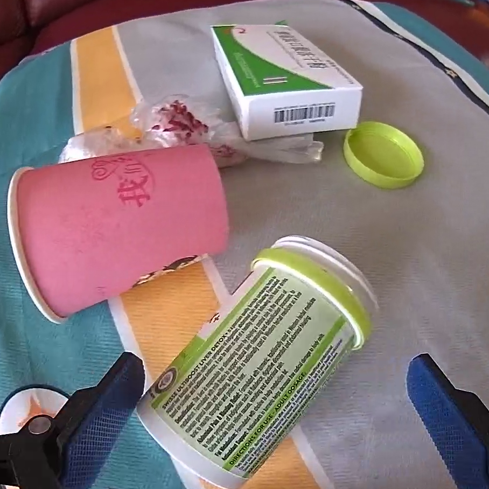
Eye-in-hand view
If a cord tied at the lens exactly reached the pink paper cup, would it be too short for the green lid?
yes
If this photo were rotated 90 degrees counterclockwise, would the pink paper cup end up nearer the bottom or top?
bottom
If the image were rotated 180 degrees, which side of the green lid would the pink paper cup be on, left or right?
right
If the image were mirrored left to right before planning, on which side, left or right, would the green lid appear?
left
